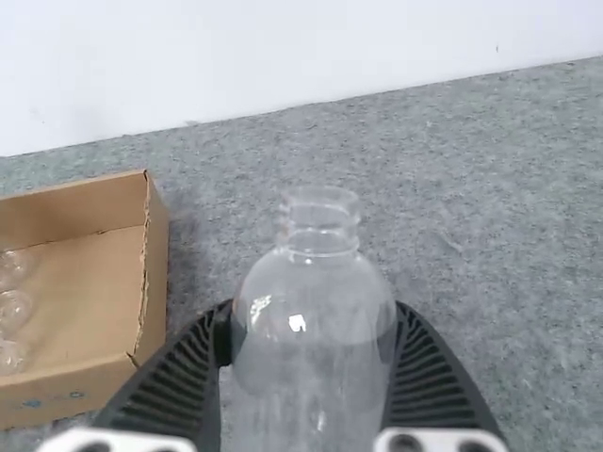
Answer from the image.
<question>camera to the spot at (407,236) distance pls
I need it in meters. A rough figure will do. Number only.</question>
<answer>0.33</answer>
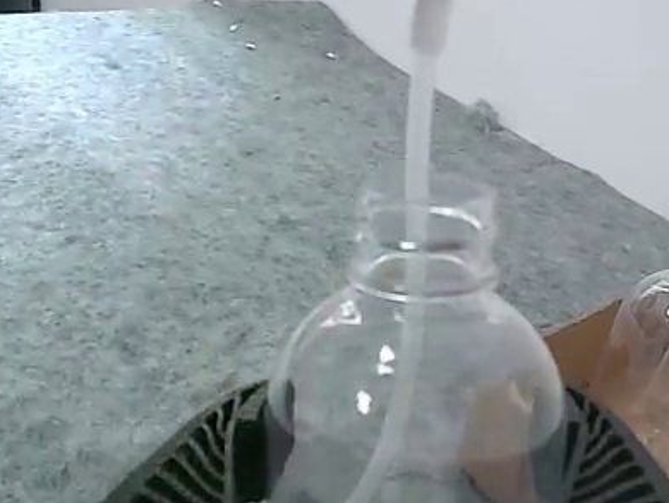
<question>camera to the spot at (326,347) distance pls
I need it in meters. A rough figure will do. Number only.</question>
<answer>0.12</answer>
